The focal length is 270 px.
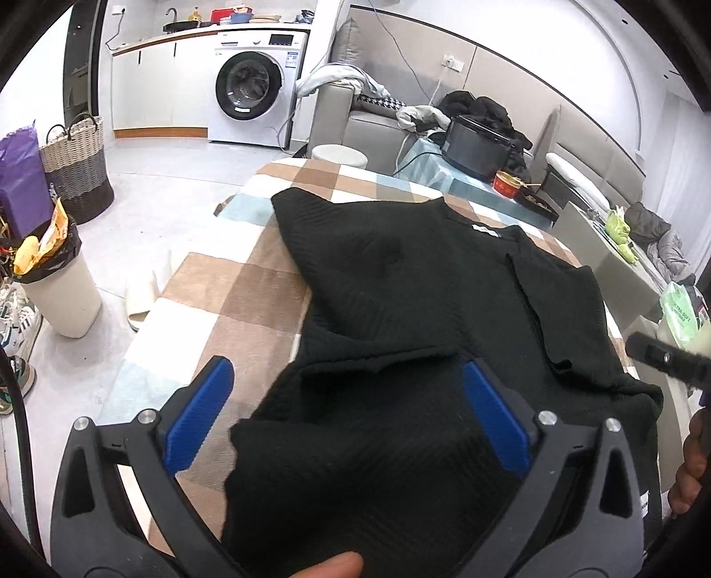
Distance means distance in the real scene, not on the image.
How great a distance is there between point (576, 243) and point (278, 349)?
1136mm

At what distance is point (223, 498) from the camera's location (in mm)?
121

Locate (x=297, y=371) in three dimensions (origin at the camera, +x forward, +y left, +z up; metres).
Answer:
(0.183, 0.034, -0.064)

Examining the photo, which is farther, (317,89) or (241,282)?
(317,89)

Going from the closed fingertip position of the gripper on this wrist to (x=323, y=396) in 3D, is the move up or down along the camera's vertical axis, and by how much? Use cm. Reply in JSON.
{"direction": "down", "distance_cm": 4.5}

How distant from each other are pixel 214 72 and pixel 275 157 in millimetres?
888

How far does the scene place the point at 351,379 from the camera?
0.191 m

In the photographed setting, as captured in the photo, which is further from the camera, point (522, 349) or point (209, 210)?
point (209, 210)

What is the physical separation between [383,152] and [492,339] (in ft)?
5.047

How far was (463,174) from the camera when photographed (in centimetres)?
104.0

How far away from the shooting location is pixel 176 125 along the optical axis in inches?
69.08

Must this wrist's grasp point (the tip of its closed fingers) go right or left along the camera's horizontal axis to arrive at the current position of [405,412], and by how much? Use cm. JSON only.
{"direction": "right", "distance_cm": 4.1}

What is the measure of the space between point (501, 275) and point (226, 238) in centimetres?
36.6

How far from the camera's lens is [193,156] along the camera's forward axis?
5.178 feet

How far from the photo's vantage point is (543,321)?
0.293 m

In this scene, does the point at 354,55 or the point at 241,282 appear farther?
the point at 354,55

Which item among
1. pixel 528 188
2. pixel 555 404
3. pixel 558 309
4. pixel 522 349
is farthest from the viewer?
pixel 528 188

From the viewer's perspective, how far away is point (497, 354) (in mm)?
239

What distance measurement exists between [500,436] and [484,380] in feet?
0.083

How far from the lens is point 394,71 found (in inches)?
72.77

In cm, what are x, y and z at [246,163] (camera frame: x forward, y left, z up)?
(160.1, 65.1, 77.0)

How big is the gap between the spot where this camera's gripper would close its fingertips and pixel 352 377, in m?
0.070

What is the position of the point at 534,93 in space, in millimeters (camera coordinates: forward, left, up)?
(1808, -1936, 1922)

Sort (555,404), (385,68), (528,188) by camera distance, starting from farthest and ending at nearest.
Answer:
(385,68) → (528,188) → (555,404)

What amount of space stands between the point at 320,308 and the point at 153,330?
0.153 m

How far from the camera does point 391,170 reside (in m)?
1.615

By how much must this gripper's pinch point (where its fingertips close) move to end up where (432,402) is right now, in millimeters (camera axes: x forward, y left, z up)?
(48, -62, -53)
